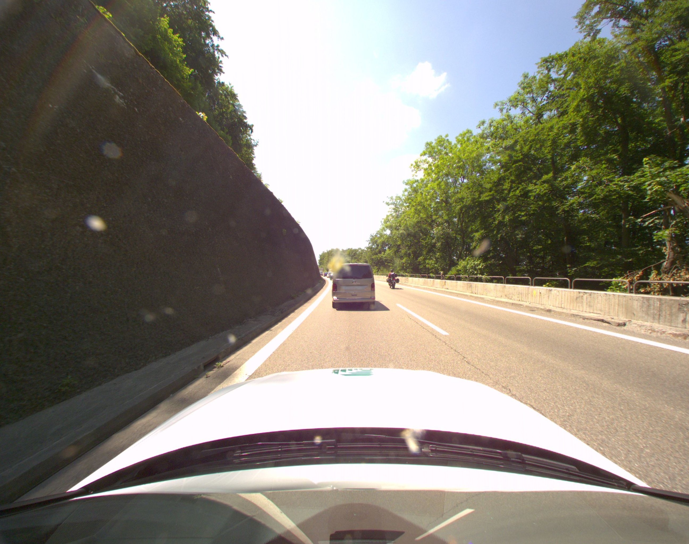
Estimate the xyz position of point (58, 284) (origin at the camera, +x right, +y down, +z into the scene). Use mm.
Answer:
(-3447, 159, 3059)

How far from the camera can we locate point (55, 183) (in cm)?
337

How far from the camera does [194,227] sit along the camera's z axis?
633 centimetres

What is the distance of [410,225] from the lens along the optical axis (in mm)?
44256

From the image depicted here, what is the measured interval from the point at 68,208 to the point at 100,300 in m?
1.28

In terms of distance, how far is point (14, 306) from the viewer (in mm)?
2612

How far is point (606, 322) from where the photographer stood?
287 inches

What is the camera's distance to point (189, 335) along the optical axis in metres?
5.01

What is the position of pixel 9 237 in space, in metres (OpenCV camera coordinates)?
(-3.60, -0.35, 2.74)

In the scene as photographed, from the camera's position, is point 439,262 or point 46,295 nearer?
point 46,295

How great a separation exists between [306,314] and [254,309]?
1946mm

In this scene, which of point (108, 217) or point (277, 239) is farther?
point (277, 239)

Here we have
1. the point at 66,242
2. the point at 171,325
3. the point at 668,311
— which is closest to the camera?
the point at 66,242

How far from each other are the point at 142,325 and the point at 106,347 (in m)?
0.71

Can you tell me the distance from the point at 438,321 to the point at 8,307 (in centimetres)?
838

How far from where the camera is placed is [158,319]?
14.5 feet

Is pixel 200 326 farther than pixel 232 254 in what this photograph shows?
No

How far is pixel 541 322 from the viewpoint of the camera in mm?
7715

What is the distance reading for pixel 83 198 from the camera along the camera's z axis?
12.1ft

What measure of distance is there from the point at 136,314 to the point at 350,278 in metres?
7.24

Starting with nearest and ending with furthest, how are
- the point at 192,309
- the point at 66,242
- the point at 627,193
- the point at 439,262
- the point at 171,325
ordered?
the point at 66,242
the point at 171,325
the point at 192,309
the point at 627,193
the point at 439,262

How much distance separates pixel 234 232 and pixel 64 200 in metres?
5.24

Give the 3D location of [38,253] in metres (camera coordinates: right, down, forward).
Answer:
(-3.57, -0.19, 2.96)
